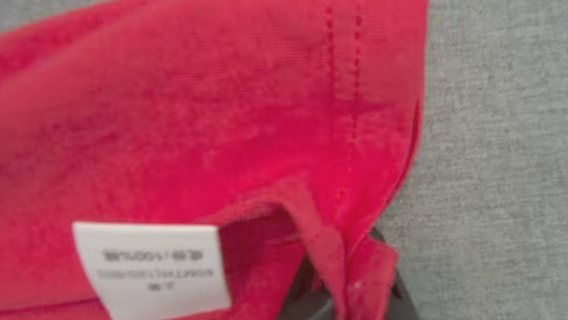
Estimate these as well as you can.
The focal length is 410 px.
pixel (434, 257) depth from viewpoint (millimeters):
100
pixel (483, 246) distance from lens (millimeters):
100
lens-to-pixel (525, 313) distance (millimeters):
97
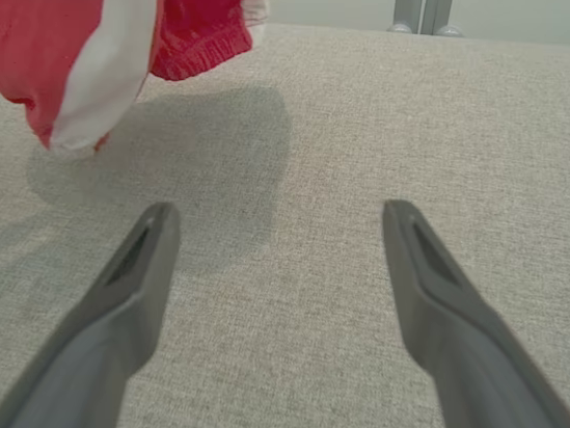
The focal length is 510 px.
pixel (352, 206) depth from viewpoint (millimeters):
263
pixel (133, 124) distance from lens (millimeters):
319
lens-to-pixel (465, 211) distance (millimeters):
260
